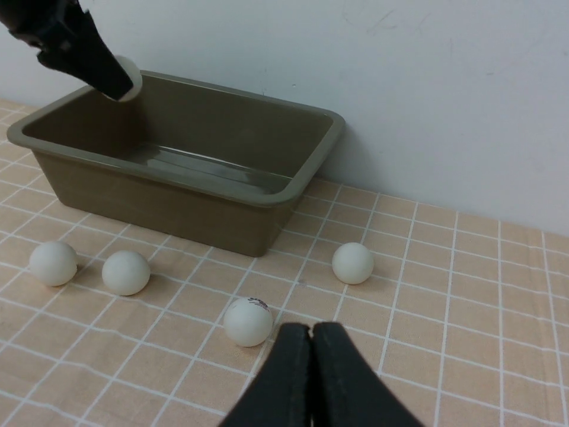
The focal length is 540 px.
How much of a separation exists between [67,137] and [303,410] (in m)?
0.594

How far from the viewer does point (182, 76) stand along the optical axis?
696 mm

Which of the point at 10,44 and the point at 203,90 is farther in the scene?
the point at 10,44

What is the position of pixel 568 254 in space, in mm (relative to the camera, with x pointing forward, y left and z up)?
(593, -315, -45)

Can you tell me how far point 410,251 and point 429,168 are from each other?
4.78 inches

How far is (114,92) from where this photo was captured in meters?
0.484

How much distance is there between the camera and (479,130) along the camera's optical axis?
1.954 feet

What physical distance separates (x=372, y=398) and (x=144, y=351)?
385mm

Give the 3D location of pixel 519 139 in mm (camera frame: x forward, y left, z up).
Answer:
(586, -256, 80)

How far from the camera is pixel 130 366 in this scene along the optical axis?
0.422m

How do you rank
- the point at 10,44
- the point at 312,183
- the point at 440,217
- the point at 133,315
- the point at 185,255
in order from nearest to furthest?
the point at 133,315 < the point at 185,255 < the point at 440,217 < the point at 312,183 < the point at 10,44

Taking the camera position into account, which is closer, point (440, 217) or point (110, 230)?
point (110, 230)

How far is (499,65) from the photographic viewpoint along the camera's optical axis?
0.553m

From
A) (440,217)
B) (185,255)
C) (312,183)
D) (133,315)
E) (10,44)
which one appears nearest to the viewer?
(133,315)

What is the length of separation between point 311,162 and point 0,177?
37.3 cm

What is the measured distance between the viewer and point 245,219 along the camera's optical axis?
0.501 metres

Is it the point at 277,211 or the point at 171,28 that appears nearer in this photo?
the point at 277,211

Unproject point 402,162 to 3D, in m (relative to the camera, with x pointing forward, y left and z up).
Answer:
(0.651, -0.143, 0.062)

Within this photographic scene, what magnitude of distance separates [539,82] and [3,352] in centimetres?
55.1

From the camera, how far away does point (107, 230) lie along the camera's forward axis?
0.567m

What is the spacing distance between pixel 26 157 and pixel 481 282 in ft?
1.827

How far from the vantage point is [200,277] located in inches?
20.34

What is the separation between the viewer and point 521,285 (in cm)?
54.2
